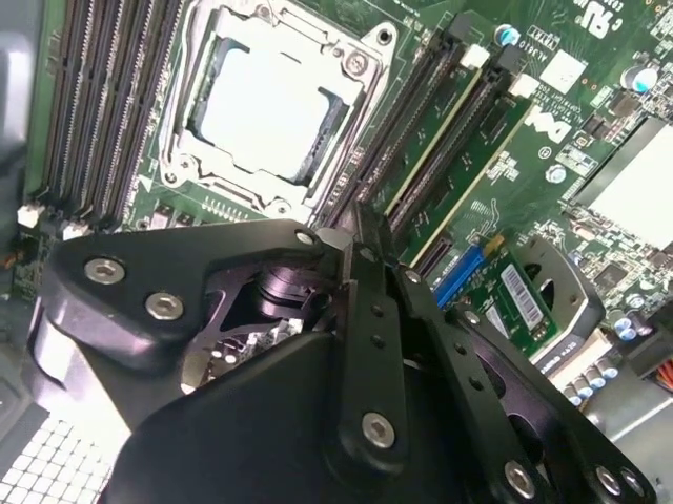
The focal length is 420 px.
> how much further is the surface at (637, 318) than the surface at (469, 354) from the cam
11.7 centimeters
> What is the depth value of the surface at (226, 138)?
17.3 centimeters
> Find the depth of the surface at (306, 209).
19.2 centimeters
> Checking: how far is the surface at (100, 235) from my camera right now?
7.8 centimeters
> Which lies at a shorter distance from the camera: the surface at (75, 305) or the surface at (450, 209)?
The surface at (75, 305)
